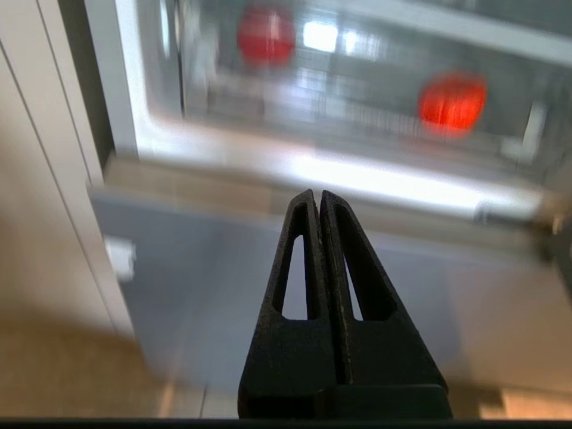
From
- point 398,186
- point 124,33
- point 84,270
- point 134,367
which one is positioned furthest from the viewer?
point 134,367

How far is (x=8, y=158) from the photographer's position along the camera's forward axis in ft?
1.716

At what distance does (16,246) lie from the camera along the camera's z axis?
701 mm

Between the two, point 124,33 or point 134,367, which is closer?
point 124,33

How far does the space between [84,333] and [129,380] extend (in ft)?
0.570

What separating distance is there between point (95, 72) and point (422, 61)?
14.66 inches

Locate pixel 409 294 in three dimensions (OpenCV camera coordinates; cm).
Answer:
(17.8, 11.5, 56.4)

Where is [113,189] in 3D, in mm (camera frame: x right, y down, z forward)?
(-194, -28, 433)

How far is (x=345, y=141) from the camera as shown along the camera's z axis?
468mm

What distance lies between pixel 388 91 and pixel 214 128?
0.693 ft

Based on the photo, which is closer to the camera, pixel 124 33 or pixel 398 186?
pixel 124 33

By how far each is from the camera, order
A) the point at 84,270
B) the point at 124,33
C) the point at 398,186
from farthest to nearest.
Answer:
the point at 84,270, the point at 398,186, the point at 124,33

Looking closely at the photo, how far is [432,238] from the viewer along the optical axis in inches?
18.90

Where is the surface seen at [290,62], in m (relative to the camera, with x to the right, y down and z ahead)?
(0.004, -0.174, 0.442)

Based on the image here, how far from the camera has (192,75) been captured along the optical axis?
424 millimetres

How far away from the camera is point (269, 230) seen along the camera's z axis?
18.26 inches

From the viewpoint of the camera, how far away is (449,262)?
0.494 m

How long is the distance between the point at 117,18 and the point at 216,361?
0.706 metres

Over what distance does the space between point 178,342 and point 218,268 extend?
31.7 cm

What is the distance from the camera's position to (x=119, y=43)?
361 mm

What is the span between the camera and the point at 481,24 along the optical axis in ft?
1.100

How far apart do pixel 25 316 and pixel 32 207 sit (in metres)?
0.506
